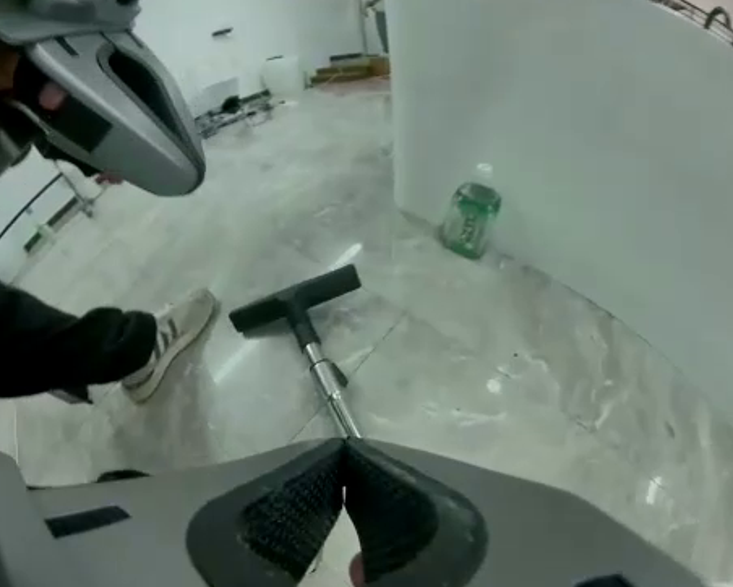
### Who is nearer to the camera, the nozzle at (295, 299) or the spot at pixel (396, 295)?
the nozzle at (295, 299)

### Who is nearer to the camera, the spot at pixel (424, 365) or the green bottle at (472, 214)?
the spot at pixel (424, 365)

### Who is nearer to the camera, the spot at pixel (281, 156) or the spot at pixel (427, 245)?
the spot at pixel (427, 245)

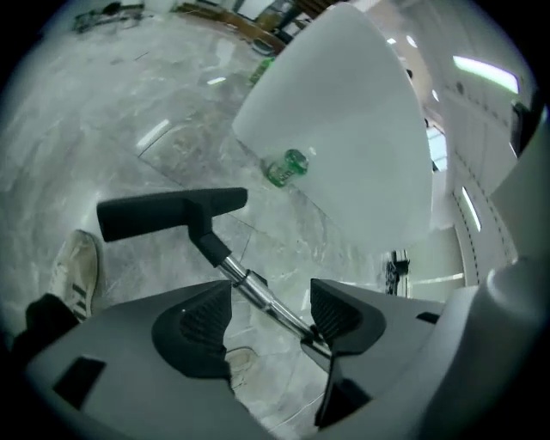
### Who is nearer to the camera, the spot at pixel (223, 156) or the spot at pixel (313, 218)?
the spot at pixel (223, 156)

### Who is nearer to the camera, the spot at pixel (174, 284) or the spot at pixel (212, 104)?
the spot at pixel (174, 284)

### Who is nearer to the camera, the spot at pixel (315, 333) or the spot at pixel (306, 274)?
the spot at pixel (315, 333)

